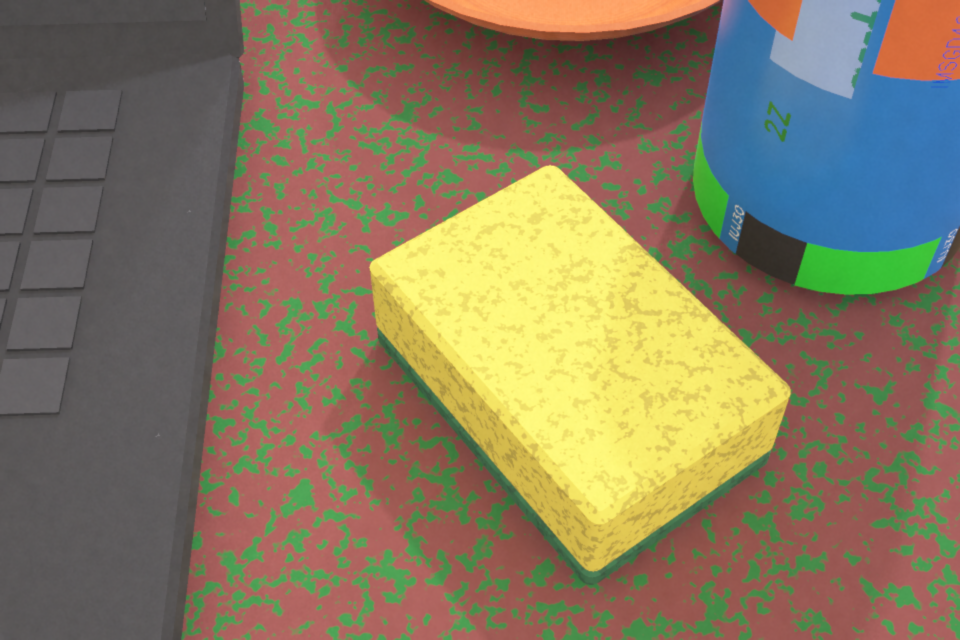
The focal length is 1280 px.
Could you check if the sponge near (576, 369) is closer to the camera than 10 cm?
no

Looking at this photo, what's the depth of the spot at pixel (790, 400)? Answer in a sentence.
The picture puts the spot at pixel (790, 400) at a depth of 32.1 cm.

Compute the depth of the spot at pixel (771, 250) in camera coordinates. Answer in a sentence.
From the lens, the spot at pixel (771, 250) is about 33.0 cm away.

